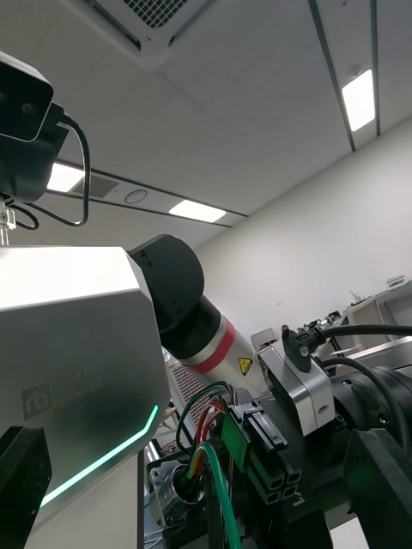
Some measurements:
Say the depth of point (x=280, y=185).
Options: 2.13 m | 4.55 m
Answer: 4.55 m
What's the distance to point (x=183, y=50) from the camera position?
Options: 2.72 m | 3.87 m | 5.52 m | 1.90 m
Answer: 1.90 m
How far away does point (x=187, y=237) sit from the point where this was shot?
Options: 9.82 m | 4.96 m | 19.44 m | 38.47 m
Answer: 4.96 m
Is point (x=57, y=181) further back in the scene than point (x=334, y=222)?
Options: Yes | No
Answer: No
How far apart, point to point, are point (x=57, y=181) and point (x=280, y=185)?
Options: 1.45 m | 2.08 m | 2.97 m
Answer: 2.97 m
